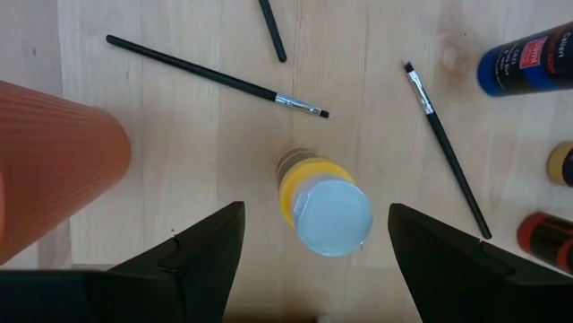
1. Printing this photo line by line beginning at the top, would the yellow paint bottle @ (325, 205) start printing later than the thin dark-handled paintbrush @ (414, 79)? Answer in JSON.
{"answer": "yes"}
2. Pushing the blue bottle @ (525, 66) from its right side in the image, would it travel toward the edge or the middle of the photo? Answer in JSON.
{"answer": "the middle"}
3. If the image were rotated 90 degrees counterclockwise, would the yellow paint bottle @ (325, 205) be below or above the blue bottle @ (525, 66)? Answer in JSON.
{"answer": "below"}
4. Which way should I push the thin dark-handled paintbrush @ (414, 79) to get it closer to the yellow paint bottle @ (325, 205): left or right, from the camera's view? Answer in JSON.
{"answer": "left"}
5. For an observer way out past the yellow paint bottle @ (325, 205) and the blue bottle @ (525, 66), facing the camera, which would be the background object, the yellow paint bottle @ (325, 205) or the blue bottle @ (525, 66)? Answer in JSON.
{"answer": "the yellow paint bottle"}
